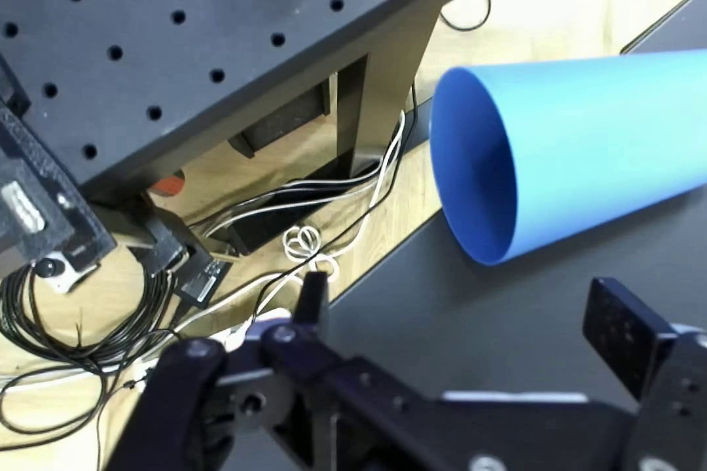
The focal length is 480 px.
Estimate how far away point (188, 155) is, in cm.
22.3
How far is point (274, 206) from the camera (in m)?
0.97
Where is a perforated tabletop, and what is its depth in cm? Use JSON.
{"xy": [145, 72], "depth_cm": 20.0}
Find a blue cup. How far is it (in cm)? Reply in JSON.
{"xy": [616, 144], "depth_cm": 18.3}
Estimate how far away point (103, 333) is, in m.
0.96
